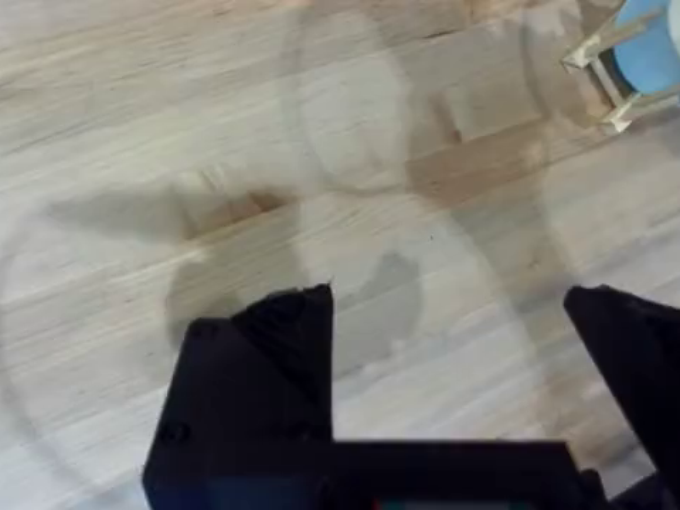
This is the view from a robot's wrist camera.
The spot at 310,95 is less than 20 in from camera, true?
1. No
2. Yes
2.

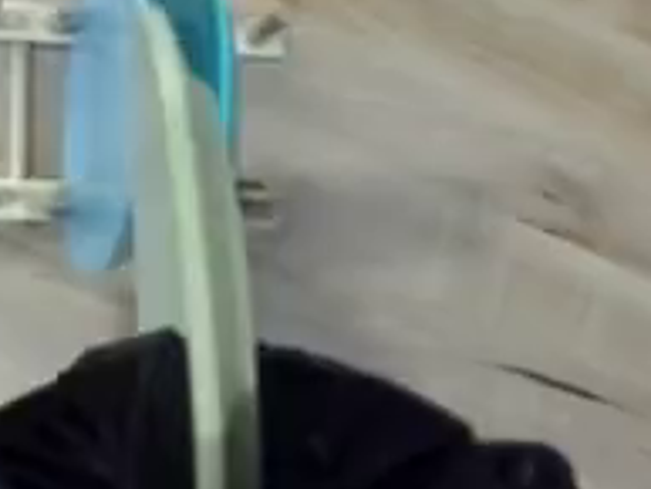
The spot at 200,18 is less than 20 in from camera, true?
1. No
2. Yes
2.

